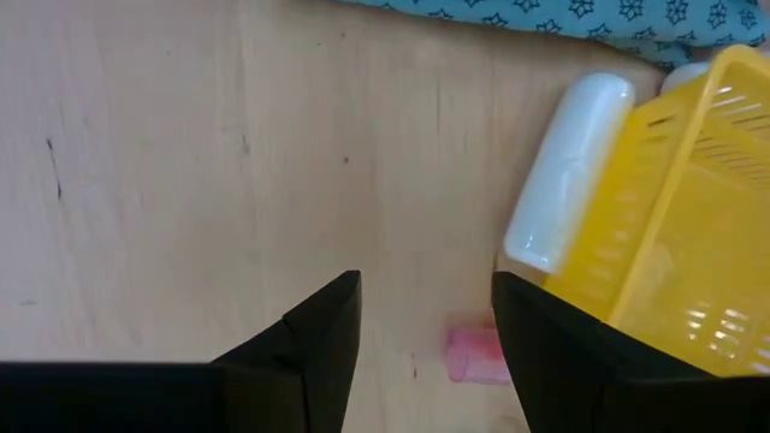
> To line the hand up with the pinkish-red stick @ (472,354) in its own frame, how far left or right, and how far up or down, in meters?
Right by 0.030 meters and down by 0.070 meters.
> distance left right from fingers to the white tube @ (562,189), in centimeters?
Right by 6.8 centimeters.
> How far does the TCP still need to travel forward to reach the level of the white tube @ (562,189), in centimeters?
7.3 centimeters.
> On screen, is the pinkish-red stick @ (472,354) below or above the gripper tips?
Below.
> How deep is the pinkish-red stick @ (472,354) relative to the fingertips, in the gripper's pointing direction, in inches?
2.3 inches.
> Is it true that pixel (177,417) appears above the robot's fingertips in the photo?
No.
